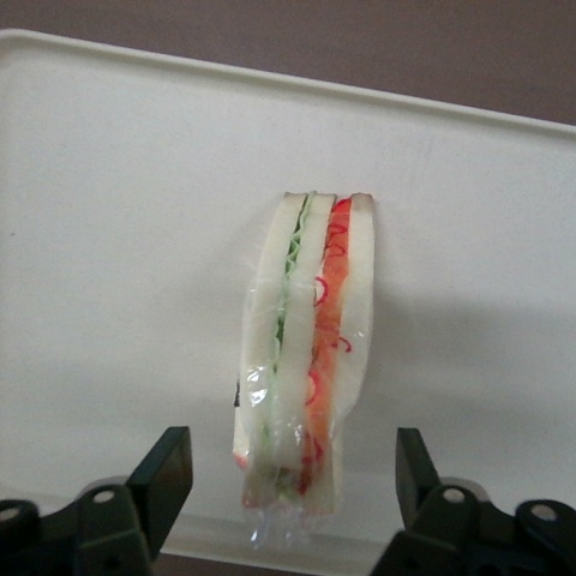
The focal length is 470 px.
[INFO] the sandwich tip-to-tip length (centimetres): 14.5
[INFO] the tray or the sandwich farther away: tray
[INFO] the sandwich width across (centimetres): 4.7
